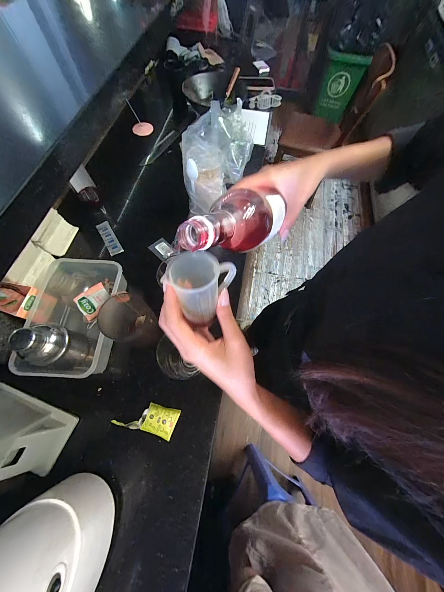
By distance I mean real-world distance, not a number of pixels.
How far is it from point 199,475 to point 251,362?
32.6cm

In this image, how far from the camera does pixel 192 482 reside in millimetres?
400

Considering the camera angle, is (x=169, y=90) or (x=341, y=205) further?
(x=341, y=205)

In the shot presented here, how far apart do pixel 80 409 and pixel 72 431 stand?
3.8cm

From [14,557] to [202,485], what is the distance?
0.262 meters

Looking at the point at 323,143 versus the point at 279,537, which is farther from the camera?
the point at 323,143

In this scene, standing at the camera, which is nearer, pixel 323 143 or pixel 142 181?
pixel 142 181

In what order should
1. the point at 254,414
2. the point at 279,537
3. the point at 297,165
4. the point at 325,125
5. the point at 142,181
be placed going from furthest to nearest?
the point at 325,125
the point at 142,181
the point at 279,537
the point at 297,165
the point at 254,414

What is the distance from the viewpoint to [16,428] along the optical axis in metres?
0.329

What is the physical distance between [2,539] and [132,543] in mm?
211

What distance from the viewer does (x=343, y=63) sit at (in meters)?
1.835

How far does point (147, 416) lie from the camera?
1.398 ft

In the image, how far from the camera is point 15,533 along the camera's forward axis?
25.4 cm

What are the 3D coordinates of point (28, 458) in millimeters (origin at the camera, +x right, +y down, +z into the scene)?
(-325, 272, 355)

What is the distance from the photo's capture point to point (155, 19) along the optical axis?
883 mm

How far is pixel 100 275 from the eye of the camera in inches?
21.25

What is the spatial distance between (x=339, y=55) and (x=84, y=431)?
2934 millimetres

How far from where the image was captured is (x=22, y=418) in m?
0.365

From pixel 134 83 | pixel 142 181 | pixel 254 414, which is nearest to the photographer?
pixel 254 414

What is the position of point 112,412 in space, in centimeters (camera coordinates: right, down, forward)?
(-22.7, 24.1, 44.0)

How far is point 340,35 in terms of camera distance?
1.717 meters

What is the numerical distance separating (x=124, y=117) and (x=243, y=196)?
2.625 feet

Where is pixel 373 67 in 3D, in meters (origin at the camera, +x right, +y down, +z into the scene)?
(0.803, -1.211, 1.123)
